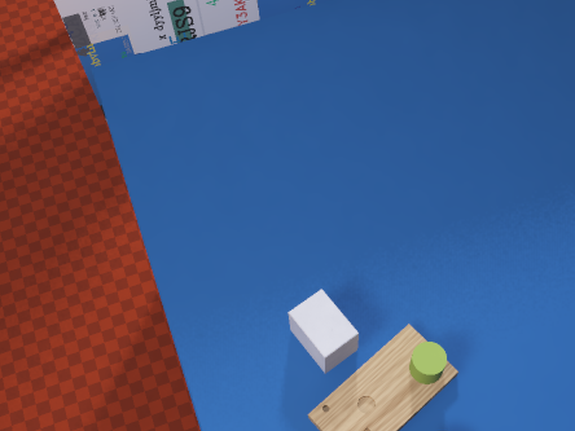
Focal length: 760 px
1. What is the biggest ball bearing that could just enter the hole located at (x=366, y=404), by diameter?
2 cm
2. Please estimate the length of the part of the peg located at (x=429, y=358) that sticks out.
4 cm
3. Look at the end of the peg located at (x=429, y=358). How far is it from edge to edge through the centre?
4 cm
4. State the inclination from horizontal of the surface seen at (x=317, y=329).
0°
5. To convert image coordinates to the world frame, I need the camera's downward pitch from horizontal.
60°
